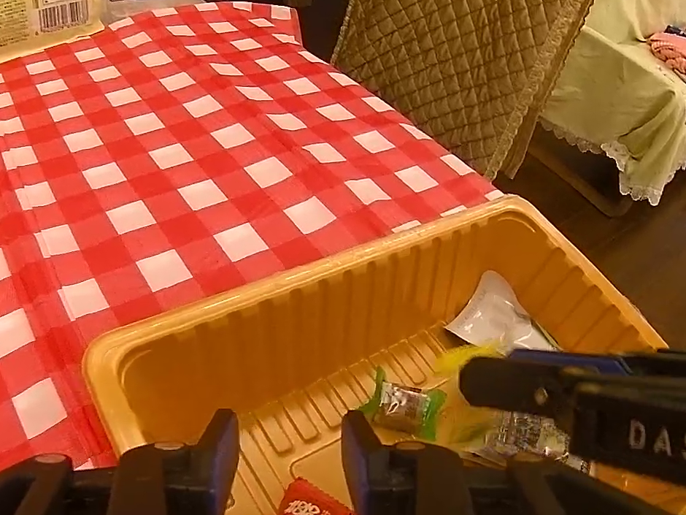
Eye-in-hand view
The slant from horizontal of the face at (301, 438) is 1 deg.
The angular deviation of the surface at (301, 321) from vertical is 16 deg.
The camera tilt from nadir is 46 deg.
